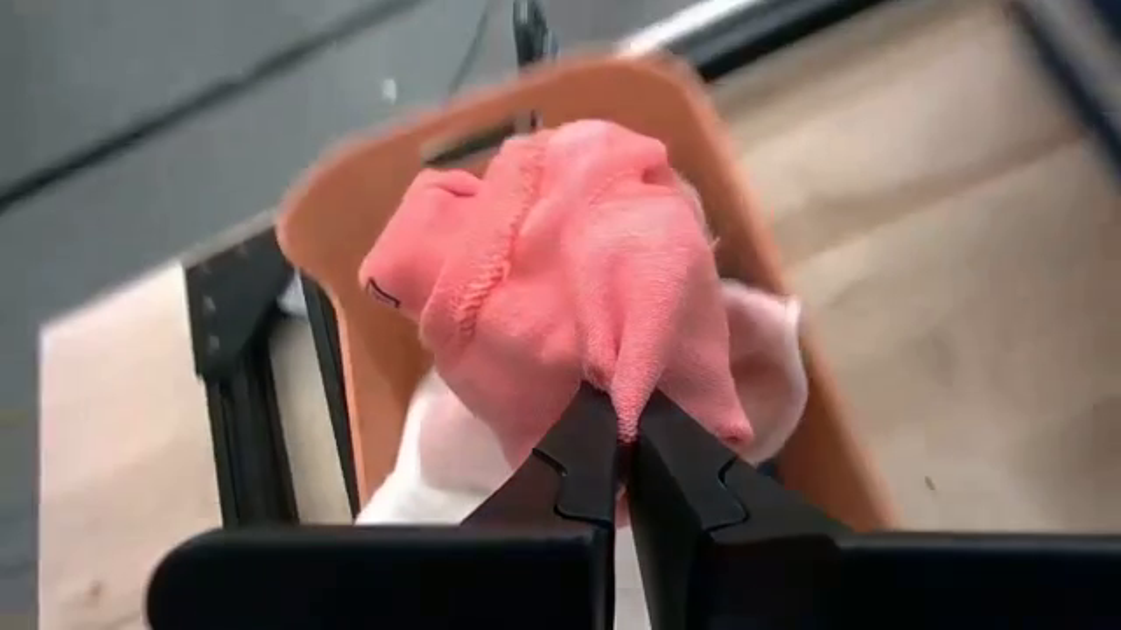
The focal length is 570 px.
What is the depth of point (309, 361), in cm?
27.8
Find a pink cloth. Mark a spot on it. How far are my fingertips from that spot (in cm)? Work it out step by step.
Where the fingertips would meet: pixel (617, 419), depth ≈ 11.0 cm
Pink cloth: pixel (543, 261), depth ≈ 11.7 cm
Ahead = object depth - fingertip depth = 11.7 - 11.0 = 0.7 cm
Right of the fingertips ≈ -1.4 cm
Down from the fingertips ≈ -3.1 cm
Distance = √(ahead² + right² + down²) = √(0.7² + (-1.4)² + (-3.1)²) = 3.5 cm
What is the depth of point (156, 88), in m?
1.458
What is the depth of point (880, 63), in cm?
25.7
